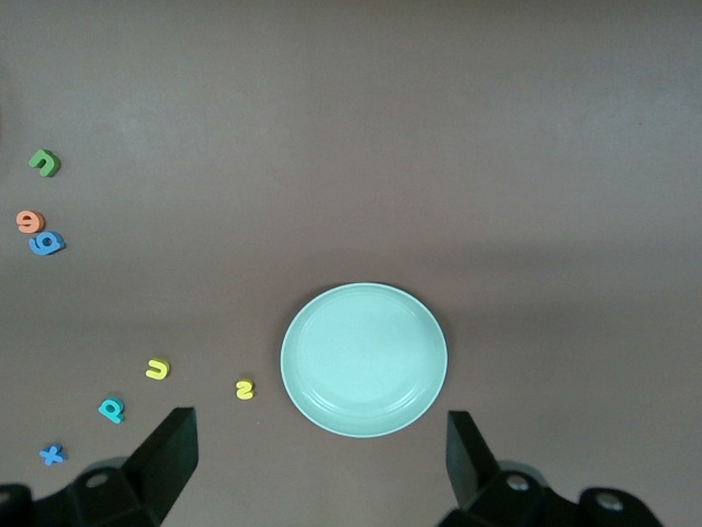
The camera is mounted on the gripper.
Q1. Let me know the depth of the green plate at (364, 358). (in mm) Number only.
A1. 524

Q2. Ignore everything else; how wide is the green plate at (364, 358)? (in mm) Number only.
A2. 199

